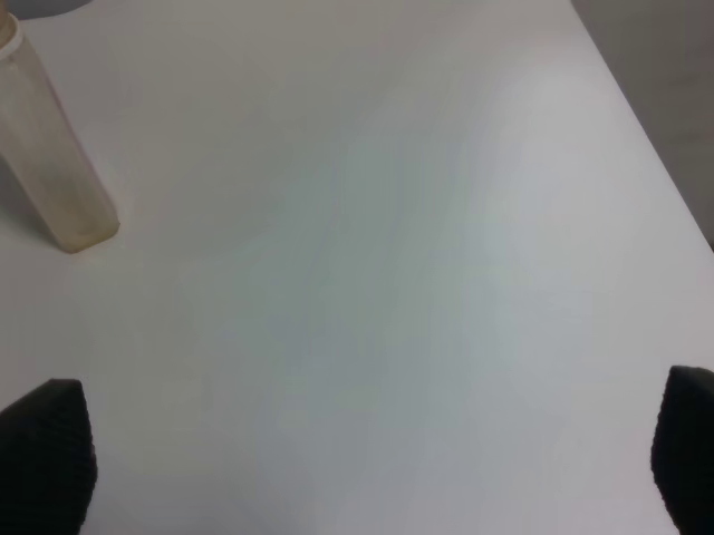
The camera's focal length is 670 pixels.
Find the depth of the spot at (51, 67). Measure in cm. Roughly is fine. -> 64 centimetres
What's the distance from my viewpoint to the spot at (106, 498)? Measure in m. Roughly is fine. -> 0.38 metres
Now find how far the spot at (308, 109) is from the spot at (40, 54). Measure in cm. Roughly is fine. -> 28 centimetres
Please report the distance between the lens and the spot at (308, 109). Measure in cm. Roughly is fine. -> 59 centimetres
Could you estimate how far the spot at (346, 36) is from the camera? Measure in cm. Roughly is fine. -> 66 centimetres
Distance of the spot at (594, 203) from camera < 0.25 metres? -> no
